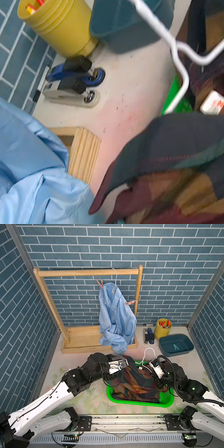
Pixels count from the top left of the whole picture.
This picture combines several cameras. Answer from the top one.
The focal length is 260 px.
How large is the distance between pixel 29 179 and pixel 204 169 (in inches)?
11.01

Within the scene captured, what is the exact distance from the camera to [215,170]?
0.176 meters

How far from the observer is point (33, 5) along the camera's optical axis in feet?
1.860

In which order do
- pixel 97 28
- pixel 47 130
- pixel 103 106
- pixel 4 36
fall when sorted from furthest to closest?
1. pixel 4 36
2. pixel 97 28
3. pixel 103 106
4. pixel 47 130

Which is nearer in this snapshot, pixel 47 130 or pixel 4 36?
pixel 47 130

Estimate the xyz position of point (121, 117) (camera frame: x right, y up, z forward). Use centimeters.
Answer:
(1.6, -1.2, 47.1)

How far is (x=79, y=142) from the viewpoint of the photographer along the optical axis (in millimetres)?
431

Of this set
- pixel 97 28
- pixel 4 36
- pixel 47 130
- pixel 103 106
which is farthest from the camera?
pixel 4 36

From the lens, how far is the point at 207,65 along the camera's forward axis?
203 millimetres

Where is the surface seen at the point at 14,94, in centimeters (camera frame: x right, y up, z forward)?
(-24.0, 3.5, 66.0)

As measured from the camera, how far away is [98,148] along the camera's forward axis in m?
0.458

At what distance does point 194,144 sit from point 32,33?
0.632 meters

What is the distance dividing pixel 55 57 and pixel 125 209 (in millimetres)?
644

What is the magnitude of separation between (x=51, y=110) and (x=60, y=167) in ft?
0.754

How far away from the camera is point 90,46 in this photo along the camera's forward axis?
0.570 metres

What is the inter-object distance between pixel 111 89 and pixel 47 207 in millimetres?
253

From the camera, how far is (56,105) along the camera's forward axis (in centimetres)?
59.9

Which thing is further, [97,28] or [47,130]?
[97,28]

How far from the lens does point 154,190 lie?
0.155m

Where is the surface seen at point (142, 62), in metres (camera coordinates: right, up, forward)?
(0.056, 0.083, 0.504)

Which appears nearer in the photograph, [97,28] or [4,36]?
[97,28]

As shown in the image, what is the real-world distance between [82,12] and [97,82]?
0.424ft

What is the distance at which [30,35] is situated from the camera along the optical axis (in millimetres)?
697
